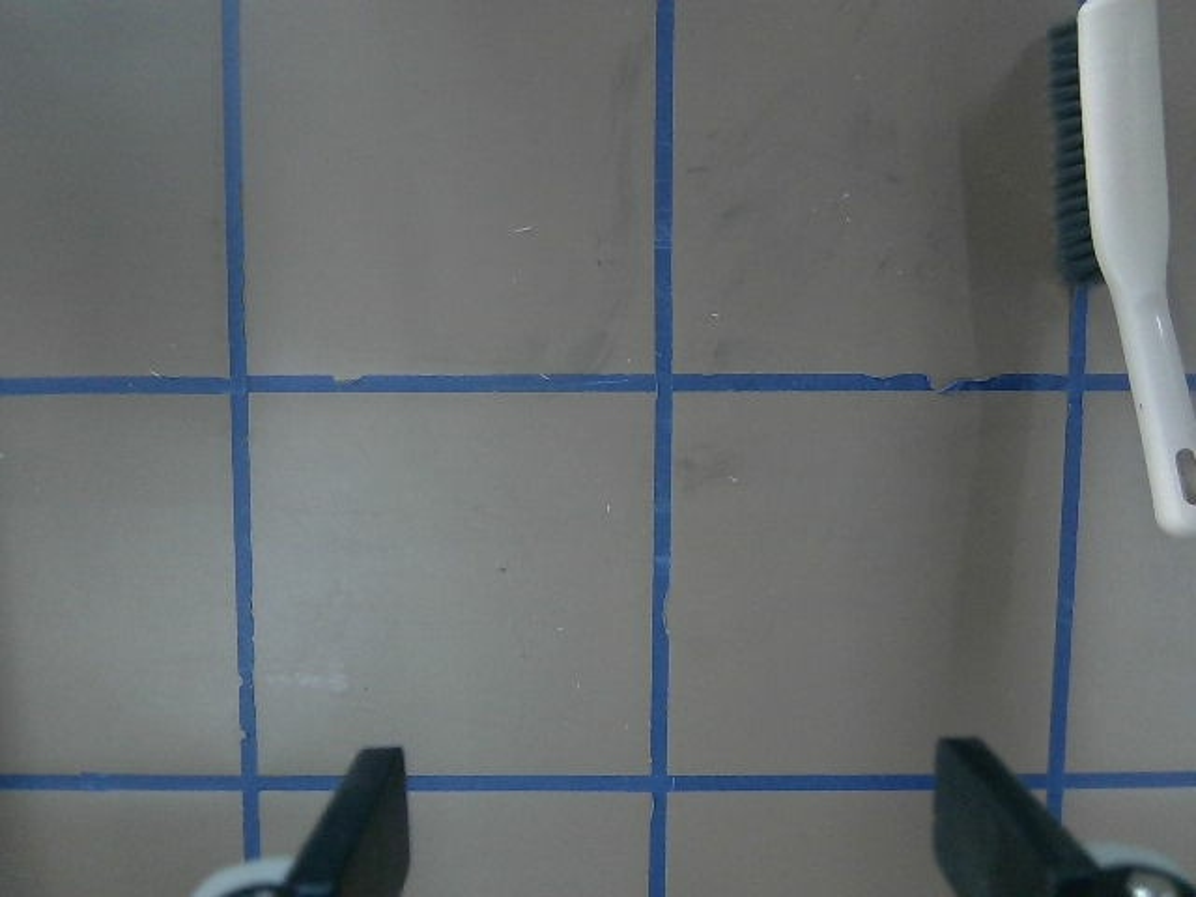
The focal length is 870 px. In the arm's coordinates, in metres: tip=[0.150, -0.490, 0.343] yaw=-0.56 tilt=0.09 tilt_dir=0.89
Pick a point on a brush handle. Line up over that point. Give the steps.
Brush handle: at (1144, 318)
Going straight down, the gripper lands at: (623, 540)
Offset right in the image ~ 0.265 m
Offset up in the image ~ 0.113 m
Image right, in the arm's axes = (cos(yaw), sin(yaw)) = (cos(-0.56), sin(-0.56)) = (0.847, -0.531)
Image up, in the arm's axes = (-sin(yaw), cos(yaw)) = (0.531, 0.847)
Move = offset right * image right + offset up * image up = 0.265 * (0.847, -0.531) + 0.113 * (0.531, 0.847) = (0.284, -0.045) m
New position = tip + move = (0.150, -0.490) + (0.284, -0.045) = (0.434, -0.535) m
Length of the move = sqrt(0.284**2 + (-0.045)**2) = 0.288 m
Lined up before moving (within 0.02 m)? 0.288 >= 0.02, so no
